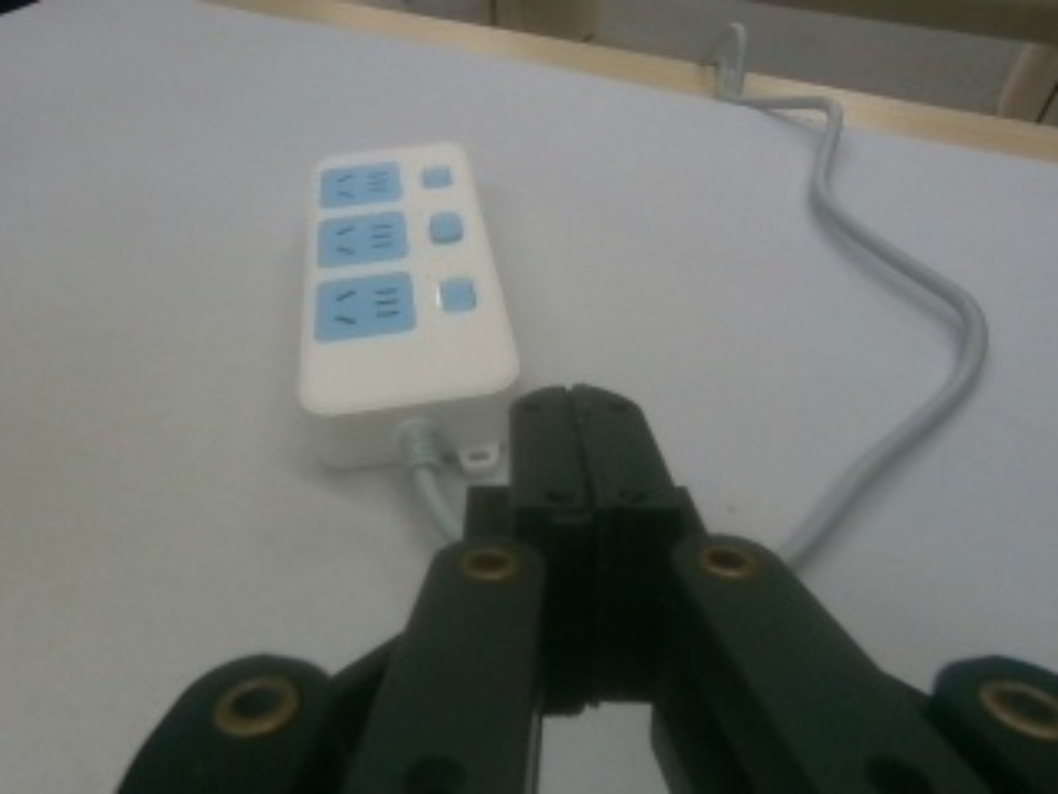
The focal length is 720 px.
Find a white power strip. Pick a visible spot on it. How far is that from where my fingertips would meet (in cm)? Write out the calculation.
Where the fingertips would meet: pixel (561, 439), depth ≈ 11.2 cm
White power strip: pixel (411, 362), depth ≈ 23.1 cm
Forward = object depth - fingertip depth = 23.1 - 11.2 = 11.9 cm
Right of the fingertips ≈ -3.9 cm
Down from the fingertips ≈ -1.8 cm
Distance = √(forward² + right² + down²) = √(11.9² + (-3.9)² + (-1.8)²) = 12.7 cm
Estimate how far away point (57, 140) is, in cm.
41.4
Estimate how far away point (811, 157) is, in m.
0.375
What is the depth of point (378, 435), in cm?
22.6
